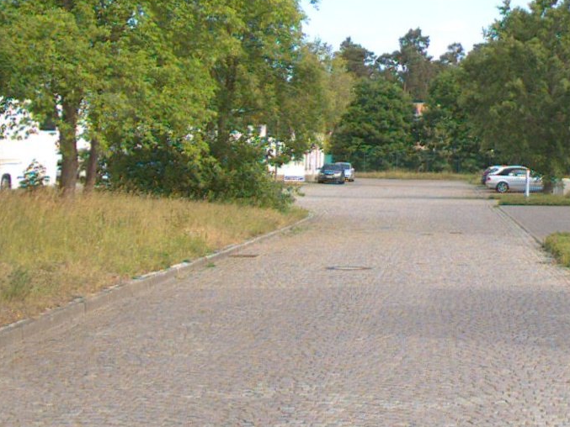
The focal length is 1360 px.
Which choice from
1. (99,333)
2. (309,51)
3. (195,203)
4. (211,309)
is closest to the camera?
(99,333)

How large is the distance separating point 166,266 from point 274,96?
1677 centimetres

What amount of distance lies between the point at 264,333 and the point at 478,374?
10.5 ft

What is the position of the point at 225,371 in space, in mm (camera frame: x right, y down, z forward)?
(-427, 1108, 10213)

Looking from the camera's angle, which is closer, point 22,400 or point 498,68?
point 22,400

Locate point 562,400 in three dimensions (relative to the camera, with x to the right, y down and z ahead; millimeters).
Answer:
(1791, 1162, 8702)

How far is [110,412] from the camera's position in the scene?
866 centimetres

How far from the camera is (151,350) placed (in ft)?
37.7

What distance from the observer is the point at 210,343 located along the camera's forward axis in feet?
38.9

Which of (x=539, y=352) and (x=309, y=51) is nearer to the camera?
(x=539, y=352)

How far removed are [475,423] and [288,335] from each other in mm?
4362

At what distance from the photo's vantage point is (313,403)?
8749 mm

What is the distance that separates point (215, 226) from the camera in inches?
1062

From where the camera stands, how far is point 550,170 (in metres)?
64.7

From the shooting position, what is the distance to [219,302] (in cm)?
1555

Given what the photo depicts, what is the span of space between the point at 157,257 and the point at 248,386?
34.3 feet

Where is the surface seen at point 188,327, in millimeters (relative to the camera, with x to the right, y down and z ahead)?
(-898, 1022, 13164)

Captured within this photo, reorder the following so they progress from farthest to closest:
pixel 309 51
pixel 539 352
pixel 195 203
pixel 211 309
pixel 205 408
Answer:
pixel 309 51 → pixel 195 203 → pixel 211 309 → pixel 539 352 → pixel 205 408

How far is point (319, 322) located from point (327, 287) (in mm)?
3805

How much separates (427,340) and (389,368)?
1.61 m

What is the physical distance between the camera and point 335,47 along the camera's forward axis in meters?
36.5

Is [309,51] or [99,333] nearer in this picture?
[99,333]

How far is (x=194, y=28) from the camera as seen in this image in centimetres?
3325
